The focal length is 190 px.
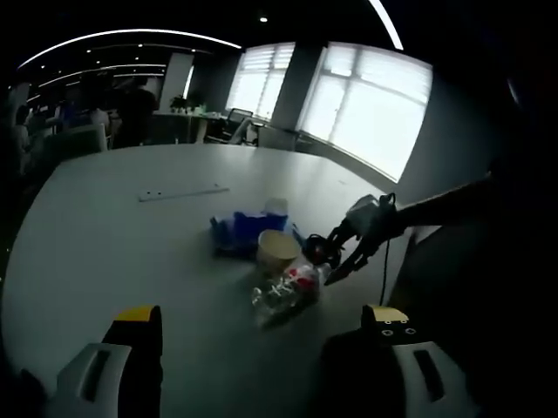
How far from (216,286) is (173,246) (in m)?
0.13

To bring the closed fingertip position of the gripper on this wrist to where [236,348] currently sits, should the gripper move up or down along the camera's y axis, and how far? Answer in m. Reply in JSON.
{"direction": "down", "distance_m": 0.136}

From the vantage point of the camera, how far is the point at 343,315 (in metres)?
0.30

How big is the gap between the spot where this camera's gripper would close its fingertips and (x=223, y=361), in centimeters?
17.5

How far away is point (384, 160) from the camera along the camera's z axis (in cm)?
193.9

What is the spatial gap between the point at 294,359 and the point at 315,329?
67 mm

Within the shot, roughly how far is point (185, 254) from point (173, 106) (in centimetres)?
400.0

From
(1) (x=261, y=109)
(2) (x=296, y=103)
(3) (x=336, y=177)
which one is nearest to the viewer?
(3) (x=336, y=177)

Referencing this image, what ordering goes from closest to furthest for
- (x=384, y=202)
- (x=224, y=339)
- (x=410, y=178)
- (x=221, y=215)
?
(x=224, y=339) → (x=384, y=202) → (x=221, y=215) → (x=410, y=178)

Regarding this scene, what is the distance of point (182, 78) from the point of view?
3.43 metres

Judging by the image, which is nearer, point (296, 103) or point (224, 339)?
point (224, 339)

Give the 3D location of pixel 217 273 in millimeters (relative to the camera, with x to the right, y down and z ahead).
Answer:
(-100, 98, 318)

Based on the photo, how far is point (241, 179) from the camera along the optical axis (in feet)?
2.12

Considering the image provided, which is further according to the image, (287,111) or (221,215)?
(287,111)

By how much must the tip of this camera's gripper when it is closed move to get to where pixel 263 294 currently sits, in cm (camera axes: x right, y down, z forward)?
(-1.2, 7.9, 17.6)

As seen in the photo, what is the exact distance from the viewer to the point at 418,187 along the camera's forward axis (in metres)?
1.59

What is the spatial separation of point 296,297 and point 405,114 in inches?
96.51

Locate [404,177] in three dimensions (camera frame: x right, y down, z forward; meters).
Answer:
(1.538, -0.500, 1.709)

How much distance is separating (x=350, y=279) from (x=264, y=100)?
3.82 meters

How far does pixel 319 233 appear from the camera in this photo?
1.606 ft

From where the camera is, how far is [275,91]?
291.2 cm

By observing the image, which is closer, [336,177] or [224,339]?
[224,339]

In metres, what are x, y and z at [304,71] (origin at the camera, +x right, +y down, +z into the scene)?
(0.544, -2.480, 2.314)

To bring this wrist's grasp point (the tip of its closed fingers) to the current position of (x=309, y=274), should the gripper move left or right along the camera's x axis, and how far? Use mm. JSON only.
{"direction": "right", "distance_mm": 68}

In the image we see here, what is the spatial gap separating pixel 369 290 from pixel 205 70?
6180 millimetres

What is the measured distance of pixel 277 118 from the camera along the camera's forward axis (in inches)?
119.08

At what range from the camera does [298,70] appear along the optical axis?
2383mm
